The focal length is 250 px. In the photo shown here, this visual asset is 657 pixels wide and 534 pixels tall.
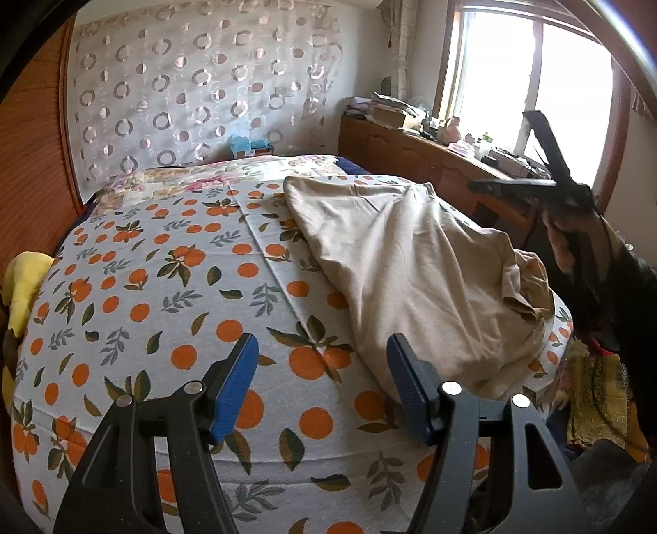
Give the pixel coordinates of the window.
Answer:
(530, 82)

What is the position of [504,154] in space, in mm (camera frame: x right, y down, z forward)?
(1161, -777, 1167)

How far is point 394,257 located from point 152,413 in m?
0.239

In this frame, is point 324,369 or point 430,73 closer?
point 324,369

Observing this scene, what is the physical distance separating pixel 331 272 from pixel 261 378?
0.116 metres

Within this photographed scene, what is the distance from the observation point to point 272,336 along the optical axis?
17.8 cm

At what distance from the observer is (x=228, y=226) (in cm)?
27.8

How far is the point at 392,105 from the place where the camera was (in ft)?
4.873

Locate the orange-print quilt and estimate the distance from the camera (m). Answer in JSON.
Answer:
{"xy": [173, 296], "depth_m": 0.190}

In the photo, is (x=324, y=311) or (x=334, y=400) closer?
(x=334, y=400)

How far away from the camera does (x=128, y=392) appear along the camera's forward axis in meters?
0.120

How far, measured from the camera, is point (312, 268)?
9.54 inches

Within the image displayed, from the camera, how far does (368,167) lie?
1.890 meters

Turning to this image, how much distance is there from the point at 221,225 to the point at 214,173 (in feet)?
3.417

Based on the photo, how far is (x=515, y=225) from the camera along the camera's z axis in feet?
3.327

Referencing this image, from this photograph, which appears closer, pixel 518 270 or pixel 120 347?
pixel 120 347

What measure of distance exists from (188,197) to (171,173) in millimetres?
1025

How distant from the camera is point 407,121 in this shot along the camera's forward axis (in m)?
1.492

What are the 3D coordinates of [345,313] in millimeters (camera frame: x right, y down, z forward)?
(19, 30, 205)
